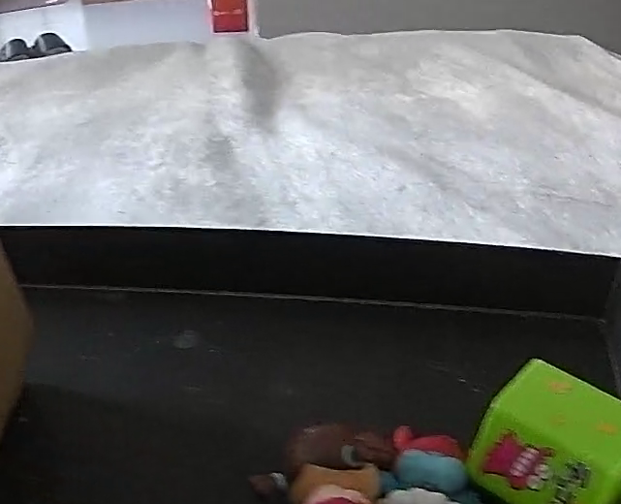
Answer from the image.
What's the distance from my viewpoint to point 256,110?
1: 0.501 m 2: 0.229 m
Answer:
1
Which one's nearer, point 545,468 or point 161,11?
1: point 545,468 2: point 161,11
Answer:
1
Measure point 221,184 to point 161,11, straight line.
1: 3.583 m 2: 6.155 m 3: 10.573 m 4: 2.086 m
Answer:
4
